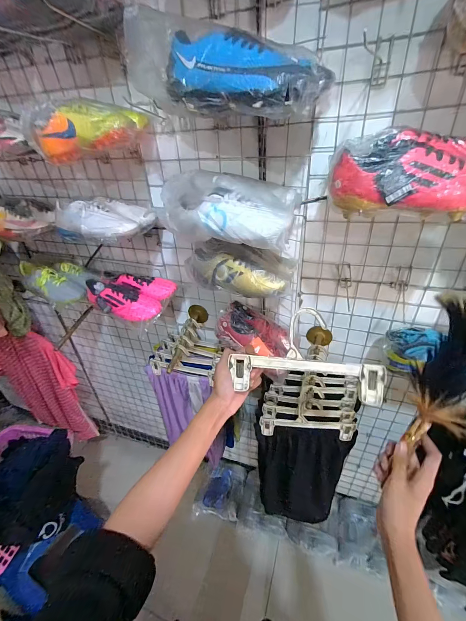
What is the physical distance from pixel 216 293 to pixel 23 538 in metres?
0.996

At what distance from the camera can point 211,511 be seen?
124.0cm

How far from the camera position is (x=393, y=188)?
40.8cm

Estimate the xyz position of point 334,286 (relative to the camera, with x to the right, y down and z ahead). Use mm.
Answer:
(277, -64, 723)

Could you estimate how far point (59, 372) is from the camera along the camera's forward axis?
1166 millimetres

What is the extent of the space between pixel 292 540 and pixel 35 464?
3.489 feet

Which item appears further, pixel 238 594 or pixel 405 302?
pixel 238 594

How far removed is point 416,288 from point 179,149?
68.3 cm

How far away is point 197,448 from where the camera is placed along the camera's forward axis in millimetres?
413

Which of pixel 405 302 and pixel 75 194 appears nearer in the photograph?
pixel 405 302

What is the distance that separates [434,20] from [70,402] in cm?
169.6

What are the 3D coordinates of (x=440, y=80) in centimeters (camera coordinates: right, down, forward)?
(35.8, -39.7, 45.9)

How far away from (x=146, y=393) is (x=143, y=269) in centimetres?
72.2

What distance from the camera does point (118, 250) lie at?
91.4cm

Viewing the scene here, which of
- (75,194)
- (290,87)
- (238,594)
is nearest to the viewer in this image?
(290,87)

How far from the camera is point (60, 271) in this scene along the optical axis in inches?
34.76

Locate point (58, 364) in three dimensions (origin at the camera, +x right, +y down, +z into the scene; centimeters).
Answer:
(-75.4, 23.6, 115.1)

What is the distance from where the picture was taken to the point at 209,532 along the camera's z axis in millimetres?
1213

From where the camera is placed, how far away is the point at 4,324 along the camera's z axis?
1040 millimetres

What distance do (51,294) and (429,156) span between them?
3.274 feet

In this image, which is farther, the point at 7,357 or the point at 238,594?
the point at 7,357

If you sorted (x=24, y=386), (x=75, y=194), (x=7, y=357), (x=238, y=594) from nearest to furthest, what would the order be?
(x=75, y=194) < (x=238, y=594) < (x=7, y=357) < (x=24, y=386)

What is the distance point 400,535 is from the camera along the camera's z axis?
1.142 ft
